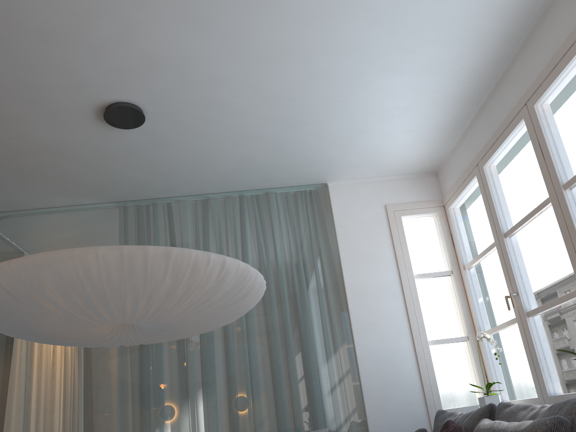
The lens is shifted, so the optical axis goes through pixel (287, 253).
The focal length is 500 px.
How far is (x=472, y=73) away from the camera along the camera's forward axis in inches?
120

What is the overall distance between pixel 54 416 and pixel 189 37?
2.69 m

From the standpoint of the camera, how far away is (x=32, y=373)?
141 inches

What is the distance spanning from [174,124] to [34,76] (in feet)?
2.71

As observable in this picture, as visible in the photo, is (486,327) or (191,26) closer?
(191,26)

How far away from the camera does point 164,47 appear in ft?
8.34

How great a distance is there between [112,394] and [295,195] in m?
2.07

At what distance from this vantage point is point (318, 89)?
3.01 metres

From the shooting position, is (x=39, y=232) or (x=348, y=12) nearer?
(x=348, y=12)

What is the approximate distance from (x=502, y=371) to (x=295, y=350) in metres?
34.4

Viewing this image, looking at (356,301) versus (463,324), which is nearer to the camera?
(356,301)

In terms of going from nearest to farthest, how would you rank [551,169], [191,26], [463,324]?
[191,26]
[551,169]
[463,324]

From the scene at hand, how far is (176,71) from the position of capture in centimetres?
271

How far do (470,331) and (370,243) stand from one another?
40.0 inches

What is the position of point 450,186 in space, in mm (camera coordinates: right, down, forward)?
(1311, -541, 4019)

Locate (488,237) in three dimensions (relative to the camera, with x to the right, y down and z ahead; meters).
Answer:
(11.05, -0.90, 27.41)

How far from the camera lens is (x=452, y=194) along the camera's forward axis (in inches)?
156

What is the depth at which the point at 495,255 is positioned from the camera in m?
27.2

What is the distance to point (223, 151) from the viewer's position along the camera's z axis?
3.54 metres

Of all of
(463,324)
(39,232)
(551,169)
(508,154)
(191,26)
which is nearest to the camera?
(191,26)

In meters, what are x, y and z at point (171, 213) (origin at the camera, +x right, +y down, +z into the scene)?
(-0.95, -0.32, 4.03)

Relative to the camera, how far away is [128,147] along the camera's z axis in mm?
3345

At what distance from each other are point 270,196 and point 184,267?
214cm
